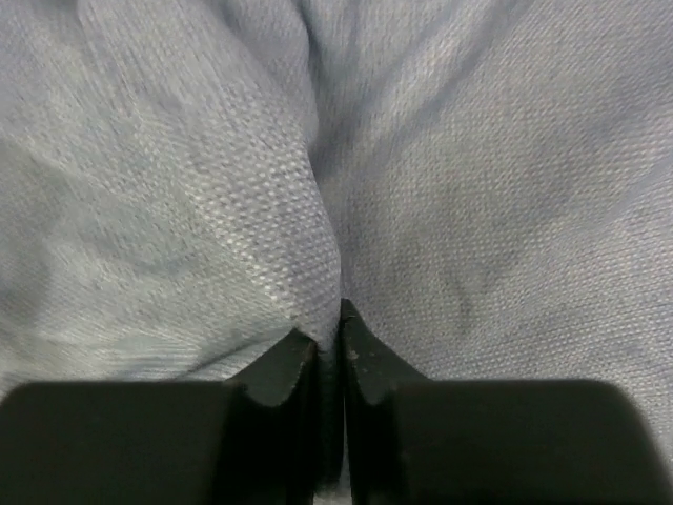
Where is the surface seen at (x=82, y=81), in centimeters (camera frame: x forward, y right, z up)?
(15.2, -9.4, 6.4)

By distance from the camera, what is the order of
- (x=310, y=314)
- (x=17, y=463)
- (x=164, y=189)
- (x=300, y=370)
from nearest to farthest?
(x=17, y=463), (x=300, y=370), (x=310, y=314), (x=164, y=189)

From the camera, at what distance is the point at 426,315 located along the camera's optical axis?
0.192 m

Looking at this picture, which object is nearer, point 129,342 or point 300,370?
point 300,370

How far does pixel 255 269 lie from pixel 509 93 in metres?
0.134

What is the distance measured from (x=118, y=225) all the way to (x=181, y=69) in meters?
0.069

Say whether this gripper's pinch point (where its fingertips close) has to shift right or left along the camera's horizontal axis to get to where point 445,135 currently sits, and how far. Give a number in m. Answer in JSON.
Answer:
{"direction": "right", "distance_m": 0.050}

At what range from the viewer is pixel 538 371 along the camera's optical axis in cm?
19.1

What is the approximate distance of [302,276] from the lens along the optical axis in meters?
0.119

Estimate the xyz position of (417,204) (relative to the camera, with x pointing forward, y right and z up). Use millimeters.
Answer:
(183, 37, 22)

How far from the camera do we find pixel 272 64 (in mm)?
160

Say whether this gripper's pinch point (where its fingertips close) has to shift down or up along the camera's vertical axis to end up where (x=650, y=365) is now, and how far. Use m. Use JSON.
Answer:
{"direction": "down", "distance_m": 0.031}

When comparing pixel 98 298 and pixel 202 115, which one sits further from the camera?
pixel 98 298

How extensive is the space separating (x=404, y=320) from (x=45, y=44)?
0.604 feet

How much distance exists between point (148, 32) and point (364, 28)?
0.084 meters

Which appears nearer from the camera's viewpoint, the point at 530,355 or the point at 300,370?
the point at 300,370

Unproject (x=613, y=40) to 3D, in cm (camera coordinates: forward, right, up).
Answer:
(17.1, 11.7, 9.0)

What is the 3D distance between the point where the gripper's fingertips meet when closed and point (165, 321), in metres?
0.070

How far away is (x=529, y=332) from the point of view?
19.3cm

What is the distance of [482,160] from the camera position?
17.9 centimetres

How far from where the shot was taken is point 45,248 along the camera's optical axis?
178mm

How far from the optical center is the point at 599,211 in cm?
17.8

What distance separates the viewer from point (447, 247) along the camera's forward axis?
0.187 metres

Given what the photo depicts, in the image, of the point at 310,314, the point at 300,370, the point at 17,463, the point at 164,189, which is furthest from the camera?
the point at 164,189

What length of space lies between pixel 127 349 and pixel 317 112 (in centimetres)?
13.0

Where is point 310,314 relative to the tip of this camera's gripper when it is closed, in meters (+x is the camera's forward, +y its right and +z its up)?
(-0.033, -0.005, 0.004)

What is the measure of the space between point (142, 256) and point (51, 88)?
7.2cm
